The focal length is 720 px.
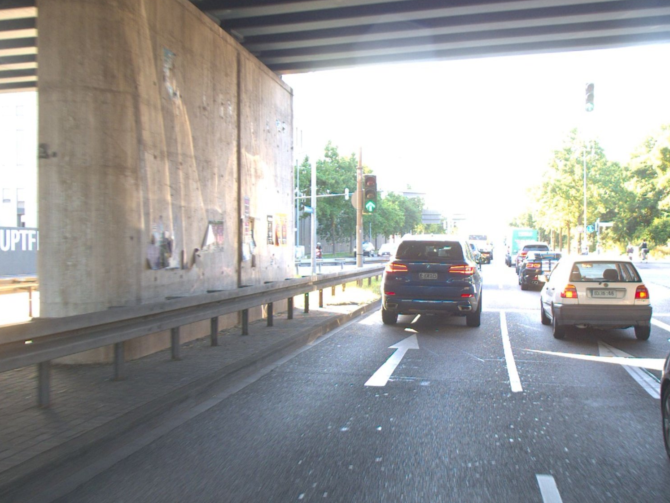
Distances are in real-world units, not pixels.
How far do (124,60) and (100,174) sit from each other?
1335 mm

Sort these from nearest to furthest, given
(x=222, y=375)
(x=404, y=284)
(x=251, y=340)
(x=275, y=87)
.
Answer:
(x=222, y=375) → (x=251, y=340) → (x=404, y=284) → (x=275, y=87)

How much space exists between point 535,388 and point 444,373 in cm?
129

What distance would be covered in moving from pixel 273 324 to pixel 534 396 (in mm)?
6089

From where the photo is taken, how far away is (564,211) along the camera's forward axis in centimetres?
7130

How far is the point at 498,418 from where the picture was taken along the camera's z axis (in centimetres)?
664

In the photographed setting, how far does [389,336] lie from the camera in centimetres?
1252

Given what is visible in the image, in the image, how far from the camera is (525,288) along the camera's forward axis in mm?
25375

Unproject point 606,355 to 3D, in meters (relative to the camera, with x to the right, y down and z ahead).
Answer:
(3.99, 1.46, 10.47)

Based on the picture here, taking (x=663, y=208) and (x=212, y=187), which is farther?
(x=663, y=208)

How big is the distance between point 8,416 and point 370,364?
15.5 ft

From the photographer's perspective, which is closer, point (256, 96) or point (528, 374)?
point (528, 374)

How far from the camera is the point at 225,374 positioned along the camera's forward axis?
7.92m

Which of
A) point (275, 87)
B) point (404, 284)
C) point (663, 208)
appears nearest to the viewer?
point (404, 284)

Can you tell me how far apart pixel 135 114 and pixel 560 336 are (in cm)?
774

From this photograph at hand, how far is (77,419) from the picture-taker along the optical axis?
5.86m

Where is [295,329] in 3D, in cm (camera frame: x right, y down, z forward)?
(-67, 124, 1217)

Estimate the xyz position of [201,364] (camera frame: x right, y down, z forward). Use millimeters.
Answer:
(-1561, 1257, 8594)

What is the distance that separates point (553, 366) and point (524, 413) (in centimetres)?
279

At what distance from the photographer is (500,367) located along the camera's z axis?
949cm

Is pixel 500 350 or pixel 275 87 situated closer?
pixel 500 350

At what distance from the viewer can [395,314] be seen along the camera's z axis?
1431 cm

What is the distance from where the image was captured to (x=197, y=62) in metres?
10.7
